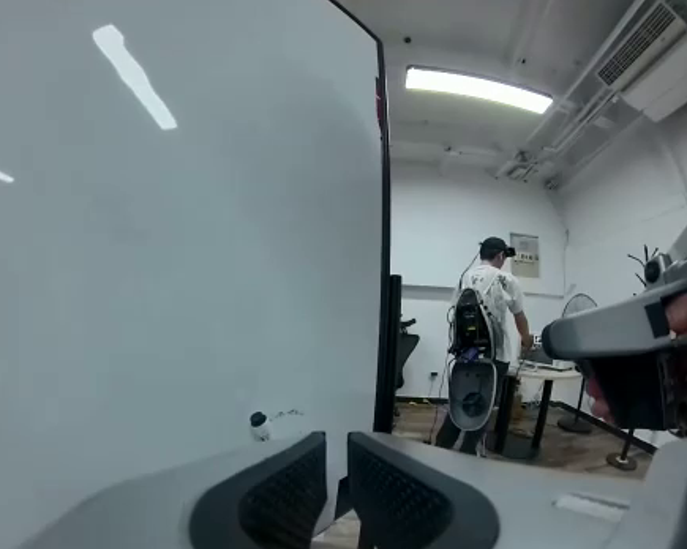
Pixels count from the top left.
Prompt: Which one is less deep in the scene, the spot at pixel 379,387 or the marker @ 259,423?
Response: The marker @ 259,423

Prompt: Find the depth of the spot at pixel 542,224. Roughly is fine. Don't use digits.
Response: Two hundred ninety-five centimetres

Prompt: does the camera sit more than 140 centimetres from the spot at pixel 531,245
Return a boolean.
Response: True

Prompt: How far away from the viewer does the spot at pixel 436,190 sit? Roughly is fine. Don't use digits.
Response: Three hundred thirteen centimetres

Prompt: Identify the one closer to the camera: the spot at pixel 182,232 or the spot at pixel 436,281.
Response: The spot at pixel 182,232

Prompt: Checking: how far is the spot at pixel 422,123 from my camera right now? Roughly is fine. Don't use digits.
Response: Two hundred seventy-three centimetres

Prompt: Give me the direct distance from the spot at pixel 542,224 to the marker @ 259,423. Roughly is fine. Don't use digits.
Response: Four hundred sixteen centimetres

